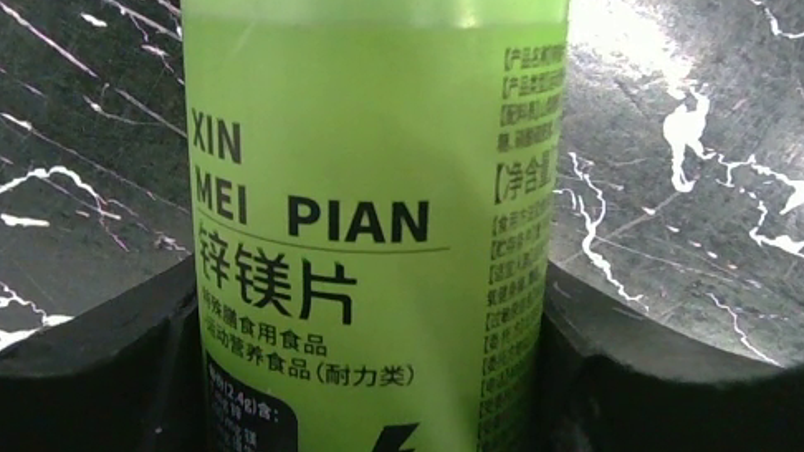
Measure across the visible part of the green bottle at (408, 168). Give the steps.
Physical size ≈ 4.4 cm
Edge pixels: (191, 168), (555, 168)
Size in pixels = 555 − 191 = 364 px
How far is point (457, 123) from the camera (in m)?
0.066
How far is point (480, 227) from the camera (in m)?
0.070
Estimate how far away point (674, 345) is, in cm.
7.6
